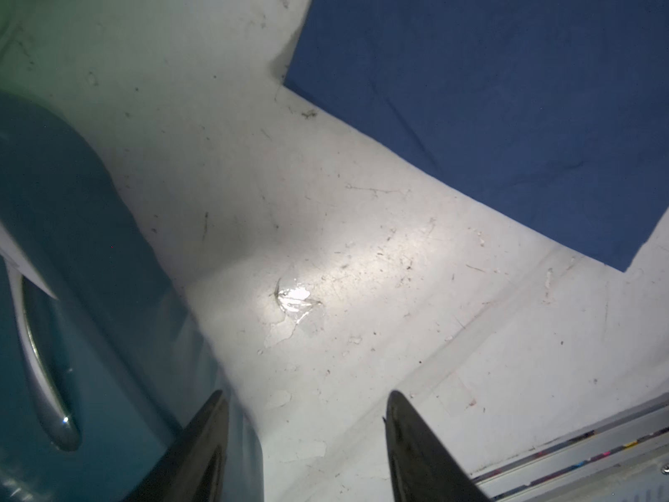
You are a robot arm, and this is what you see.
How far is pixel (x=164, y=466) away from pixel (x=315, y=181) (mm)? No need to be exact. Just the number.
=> 107
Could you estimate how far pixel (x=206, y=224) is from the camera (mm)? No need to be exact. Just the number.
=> 127
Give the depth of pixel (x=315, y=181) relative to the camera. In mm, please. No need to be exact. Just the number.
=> 131
